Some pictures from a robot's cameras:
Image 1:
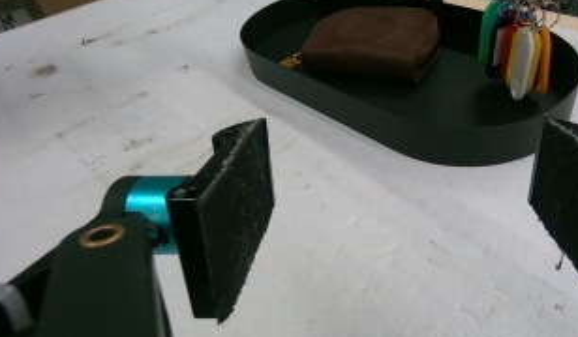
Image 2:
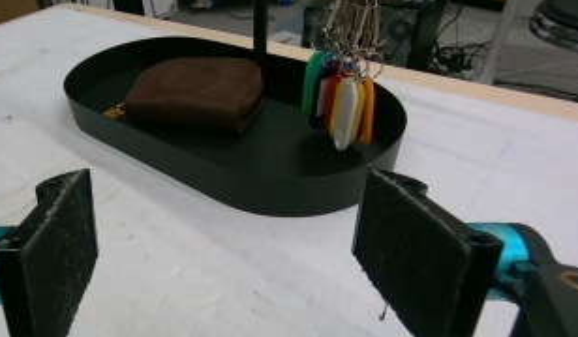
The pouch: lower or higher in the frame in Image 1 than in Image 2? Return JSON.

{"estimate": "higher"}

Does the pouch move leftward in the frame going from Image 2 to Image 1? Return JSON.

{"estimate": "no"}

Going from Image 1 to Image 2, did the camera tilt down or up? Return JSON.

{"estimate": "up"}

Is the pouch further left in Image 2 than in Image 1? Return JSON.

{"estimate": "yes"}

